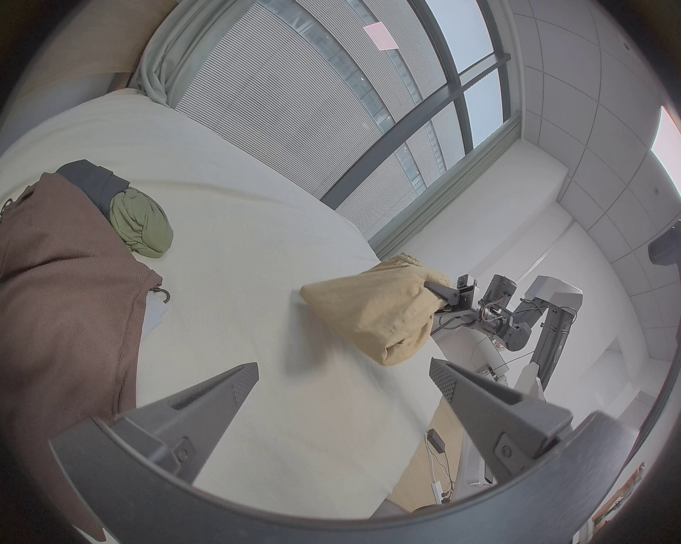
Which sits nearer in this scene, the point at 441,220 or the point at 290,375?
the point at 290,375

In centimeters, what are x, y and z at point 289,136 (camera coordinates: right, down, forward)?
(-33.4, -90.3, 102.3)

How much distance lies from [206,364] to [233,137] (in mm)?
1245

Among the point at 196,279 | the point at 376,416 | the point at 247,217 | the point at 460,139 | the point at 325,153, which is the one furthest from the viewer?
the point at 460,139

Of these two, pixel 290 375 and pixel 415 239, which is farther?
pixel 415 239

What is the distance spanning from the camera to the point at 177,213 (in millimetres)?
280

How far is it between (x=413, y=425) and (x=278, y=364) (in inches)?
16.34

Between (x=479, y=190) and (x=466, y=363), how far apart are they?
230.2cm

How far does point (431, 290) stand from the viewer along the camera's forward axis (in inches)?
11.71

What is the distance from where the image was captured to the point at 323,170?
133.9 cm

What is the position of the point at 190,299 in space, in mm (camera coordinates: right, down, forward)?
(-220, 40, 223)

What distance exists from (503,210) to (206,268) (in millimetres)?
2587

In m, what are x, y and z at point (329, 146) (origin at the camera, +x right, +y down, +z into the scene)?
(-0.080, -0.939, 1.201)

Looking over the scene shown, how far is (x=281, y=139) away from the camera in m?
1.017

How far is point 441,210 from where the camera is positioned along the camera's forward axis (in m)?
2.011

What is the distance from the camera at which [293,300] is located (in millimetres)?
402

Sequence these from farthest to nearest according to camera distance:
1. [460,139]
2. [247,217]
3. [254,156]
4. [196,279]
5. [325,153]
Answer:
1. [460,139]
2. [325,153]
3. [254,156]
4. [247,217]
5. [196,279]

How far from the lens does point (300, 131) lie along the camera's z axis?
1031mm

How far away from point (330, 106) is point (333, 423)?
1530 mm

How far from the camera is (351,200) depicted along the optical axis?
5.160 feet

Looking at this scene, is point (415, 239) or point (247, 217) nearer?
point (247, 217)

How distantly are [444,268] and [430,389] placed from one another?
65.07 inches

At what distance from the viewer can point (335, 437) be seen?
0.237 meters
